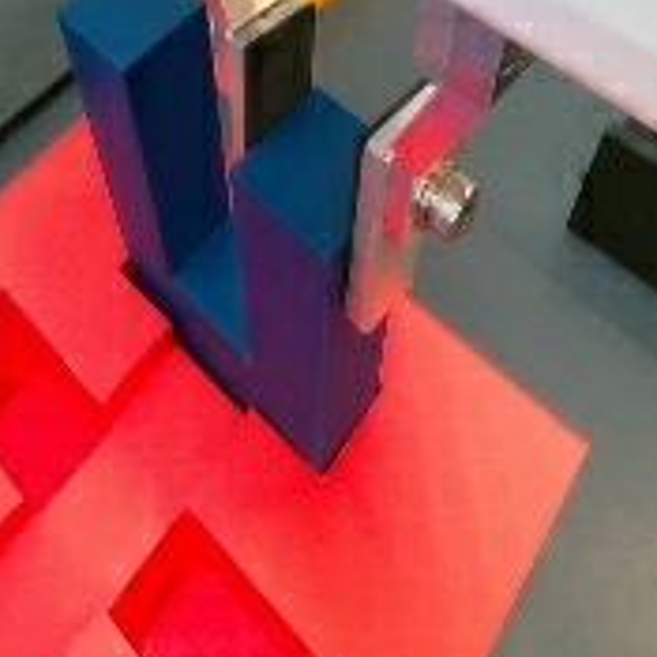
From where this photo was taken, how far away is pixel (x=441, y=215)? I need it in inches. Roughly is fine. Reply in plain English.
Pixel (x=441, y=215) sits about 4 inches away.
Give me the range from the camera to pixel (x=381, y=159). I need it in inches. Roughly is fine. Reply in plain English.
That's 4 inches.
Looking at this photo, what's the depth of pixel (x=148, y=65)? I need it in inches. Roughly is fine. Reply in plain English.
I'd say 6 inches.
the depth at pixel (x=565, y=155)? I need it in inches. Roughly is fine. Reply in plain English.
13 inches from the camera.
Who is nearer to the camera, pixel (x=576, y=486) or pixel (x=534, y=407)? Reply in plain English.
Pixel (x=534, y=407) is closest.
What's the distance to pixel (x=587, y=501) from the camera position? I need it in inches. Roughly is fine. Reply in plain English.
I'd estimate 10 inches.
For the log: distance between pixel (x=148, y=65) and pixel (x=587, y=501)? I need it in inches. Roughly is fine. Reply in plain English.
Looks like 8 inches.
